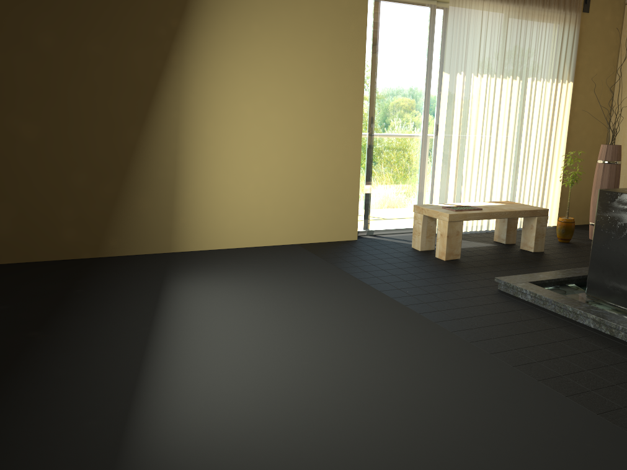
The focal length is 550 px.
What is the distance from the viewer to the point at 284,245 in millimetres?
5027

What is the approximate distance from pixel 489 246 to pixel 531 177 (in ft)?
4.33

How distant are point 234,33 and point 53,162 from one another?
5.73 feet

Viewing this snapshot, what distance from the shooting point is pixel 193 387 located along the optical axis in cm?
235

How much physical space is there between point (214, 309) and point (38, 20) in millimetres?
2491

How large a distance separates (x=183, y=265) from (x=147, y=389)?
2006mm

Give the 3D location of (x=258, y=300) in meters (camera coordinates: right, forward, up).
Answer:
(-0.35, 3.48, -0.41)

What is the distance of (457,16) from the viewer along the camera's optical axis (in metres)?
5.25

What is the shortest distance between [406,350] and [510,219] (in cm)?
297

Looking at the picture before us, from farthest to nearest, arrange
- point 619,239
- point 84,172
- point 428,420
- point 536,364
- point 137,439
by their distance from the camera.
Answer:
point 84,172 > point 619,239 > point 536,364 > point 428,420 > point 137,439

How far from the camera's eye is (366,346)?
2821mm

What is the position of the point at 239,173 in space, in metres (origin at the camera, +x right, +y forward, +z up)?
(-0.64, 4.73, 0.53)

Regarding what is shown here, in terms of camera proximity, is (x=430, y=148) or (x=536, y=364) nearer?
(x=536, y=364)

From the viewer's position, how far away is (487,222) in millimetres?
5920

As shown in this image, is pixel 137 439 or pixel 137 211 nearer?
pixel 137 439

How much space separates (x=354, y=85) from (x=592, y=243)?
2471 millimetres

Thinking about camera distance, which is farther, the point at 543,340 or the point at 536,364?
the point at 543,340

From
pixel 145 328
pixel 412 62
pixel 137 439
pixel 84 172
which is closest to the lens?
pixel 137 439

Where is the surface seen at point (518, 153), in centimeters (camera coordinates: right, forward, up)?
(220, 589, 87)

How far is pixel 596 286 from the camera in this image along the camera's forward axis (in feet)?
11.8

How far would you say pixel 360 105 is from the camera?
5062 millimetres

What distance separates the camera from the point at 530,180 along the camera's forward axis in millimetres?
6052

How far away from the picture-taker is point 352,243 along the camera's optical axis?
17.0ft
